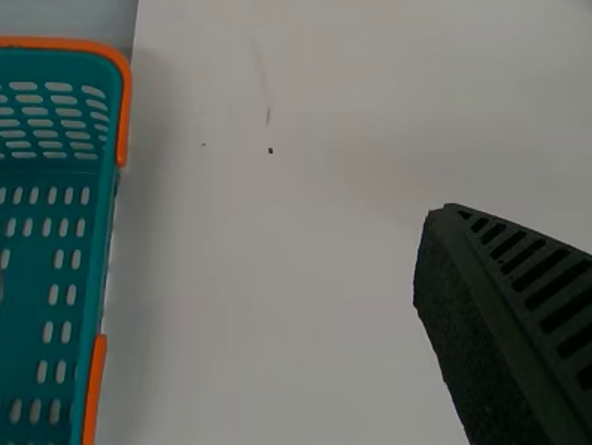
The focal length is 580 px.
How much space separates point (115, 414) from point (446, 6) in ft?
1.56

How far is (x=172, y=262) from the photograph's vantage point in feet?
1.49

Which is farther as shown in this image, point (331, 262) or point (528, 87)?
point (528, 87)

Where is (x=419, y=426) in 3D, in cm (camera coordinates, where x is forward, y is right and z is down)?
(42.8, 8.6, 14.1)

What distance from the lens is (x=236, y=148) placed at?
0.50 m

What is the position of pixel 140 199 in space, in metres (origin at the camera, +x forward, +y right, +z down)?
(0.471, -0.128, -0.019)

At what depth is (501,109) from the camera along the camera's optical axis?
1.757ft

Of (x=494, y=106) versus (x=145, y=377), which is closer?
(x=145, y=377)

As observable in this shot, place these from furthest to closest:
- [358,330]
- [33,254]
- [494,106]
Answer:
[33,254] → [494,106] → [358,330]

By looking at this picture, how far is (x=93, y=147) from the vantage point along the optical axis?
0.59 m

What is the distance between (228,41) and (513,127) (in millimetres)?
272

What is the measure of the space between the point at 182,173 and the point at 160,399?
0.18 meters

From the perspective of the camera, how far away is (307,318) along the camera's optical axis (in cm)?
44.8

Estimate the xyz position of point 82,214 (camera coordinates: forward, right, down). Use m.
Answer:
(0.608, -0.228, -0.009)

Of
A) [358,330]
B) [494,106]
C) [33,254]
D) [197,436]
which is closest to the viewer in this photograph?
[197,436]

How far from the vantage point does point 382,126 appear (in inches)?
20.38

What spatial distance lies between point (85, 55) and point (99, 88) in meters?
0.04

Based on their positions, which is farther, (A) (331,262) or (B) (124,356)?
(A) (331,262)

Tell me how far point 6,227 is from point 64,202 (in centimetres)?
6.5

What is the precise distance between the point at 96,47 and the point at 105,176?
128mm

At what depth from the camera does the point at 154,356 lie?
0.43 m

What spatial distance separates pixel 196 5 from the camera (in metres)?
0.55

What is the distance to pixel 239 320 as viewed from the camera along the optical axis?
44.3 centimetres
